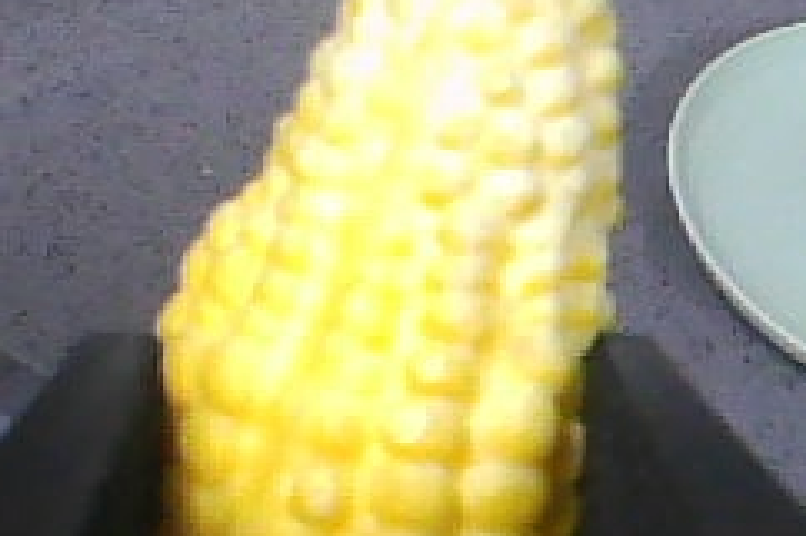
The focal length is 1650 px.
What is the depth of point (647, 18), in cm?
71.9
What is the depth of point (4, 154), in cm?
65.3
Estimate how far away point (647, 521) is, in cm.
9.1
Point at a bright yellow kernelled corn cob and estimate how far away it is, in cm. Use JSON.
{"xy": [384, 314], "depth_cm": 10.4}
